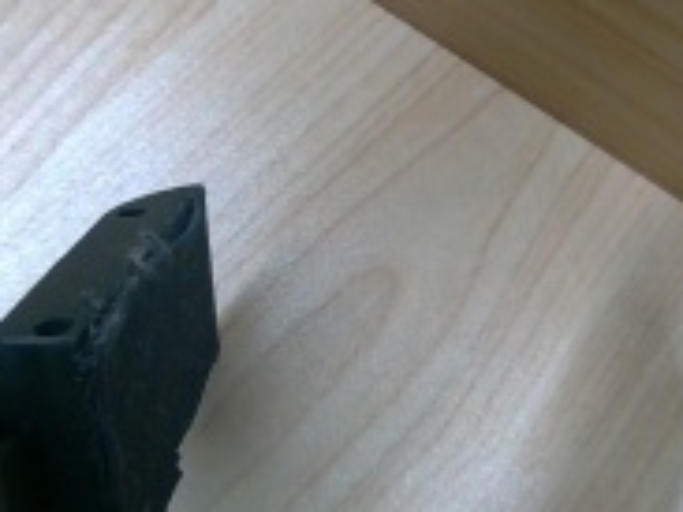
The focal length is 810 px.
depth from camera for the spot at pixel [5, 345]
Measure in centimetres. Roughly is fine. Close to 7 centimetres.
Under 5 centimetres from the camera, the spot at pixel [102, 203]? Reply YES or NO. NO
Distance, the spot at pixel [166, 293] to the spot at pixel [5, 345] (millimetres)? roughly 18 millimetres
